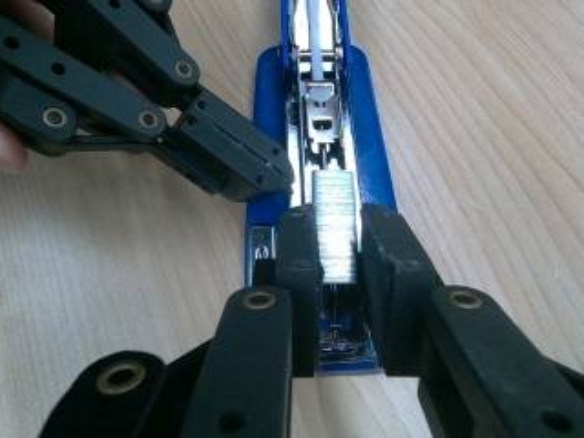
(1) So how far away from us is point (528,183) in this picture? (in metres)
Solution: Roughly 0.161 metres.
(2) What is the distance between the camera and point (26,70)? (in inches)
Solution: About 3.7 inches from the camera.
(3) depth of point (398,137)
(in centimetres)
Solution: Looks like 16.9 centimetres.
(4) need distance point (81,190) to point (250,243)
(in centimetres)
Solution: It comes to 8.0 centimetres.
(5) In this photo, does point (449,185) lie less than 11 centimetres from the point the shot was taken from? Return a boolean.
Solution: false
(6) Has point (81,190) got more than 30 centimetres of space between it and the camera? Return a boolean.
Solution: false
